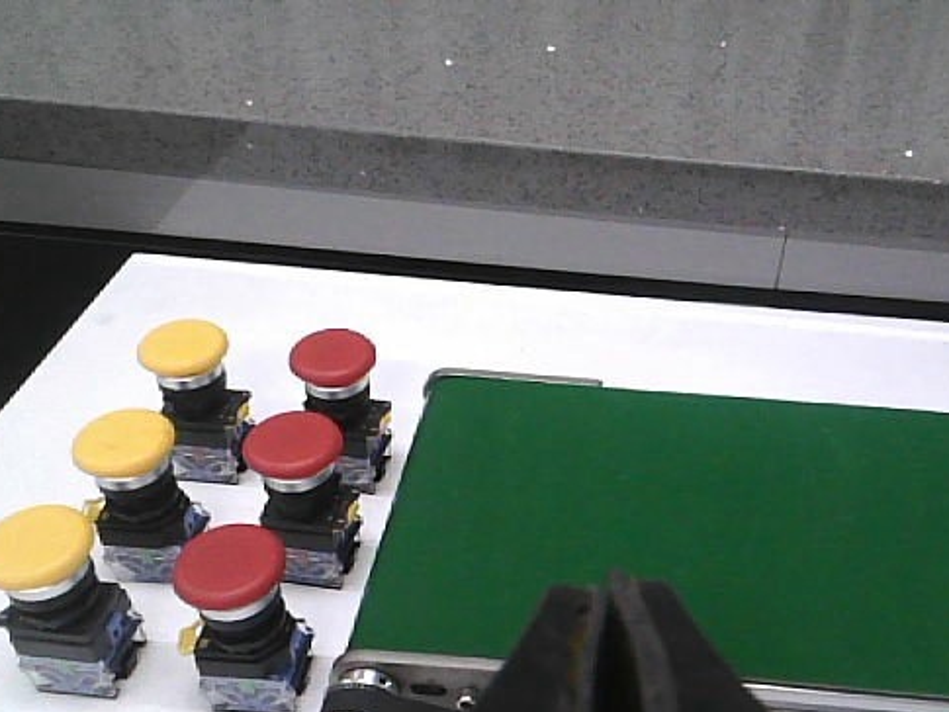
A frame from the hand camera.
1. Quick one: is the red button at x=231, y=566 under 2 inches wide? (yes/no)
Yes
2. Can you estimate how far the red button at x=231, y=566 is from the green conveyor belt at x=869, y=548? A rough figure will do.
23 centimeters
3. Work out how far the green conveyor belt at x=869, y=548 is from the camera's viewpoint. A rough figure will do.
37 centimeters
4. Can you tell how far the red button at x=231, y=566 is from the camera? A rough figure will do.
34 centimeters
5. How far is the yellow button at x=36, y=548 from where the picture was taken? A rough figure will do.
34 centimeters
